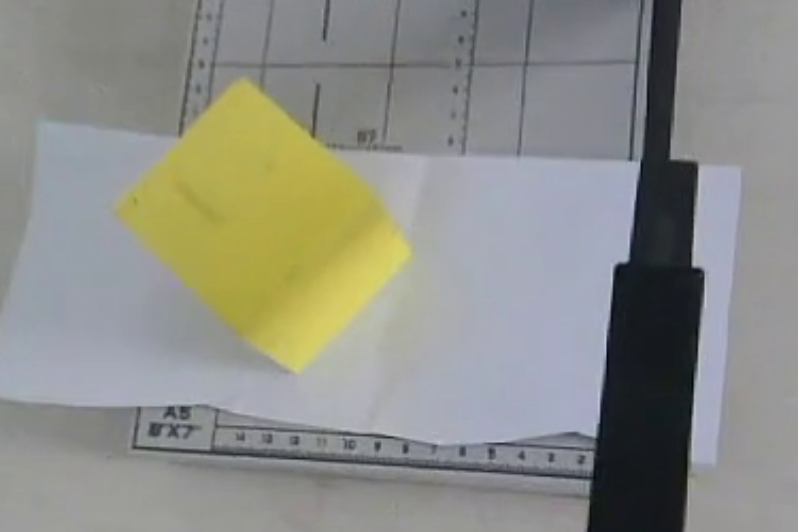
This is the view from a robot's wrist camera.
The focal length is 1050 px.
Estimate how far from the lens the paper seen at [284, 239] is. around 325 millimeters
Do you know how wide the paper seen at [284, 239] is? around 83 millimeters
